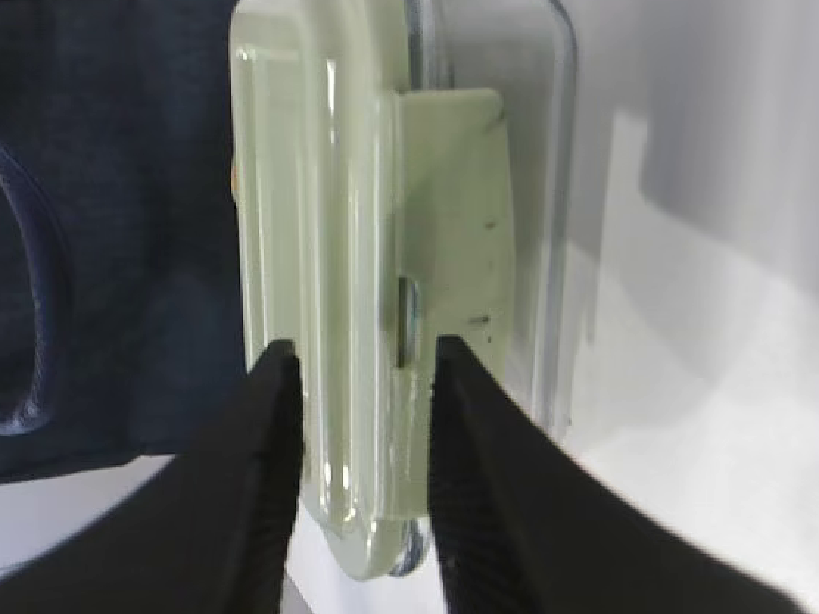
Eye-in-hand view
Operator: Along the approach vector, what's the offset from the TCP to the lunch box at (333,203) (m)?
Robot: roughly 0.030m
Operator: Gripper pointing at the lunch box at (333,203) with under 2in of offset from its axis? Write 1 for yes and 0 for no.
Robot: 1
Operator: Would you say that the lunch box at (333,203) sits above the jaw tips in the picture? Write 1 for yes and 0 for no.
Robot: 1
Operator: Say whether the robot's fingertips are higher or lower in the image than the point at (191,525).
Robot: higher
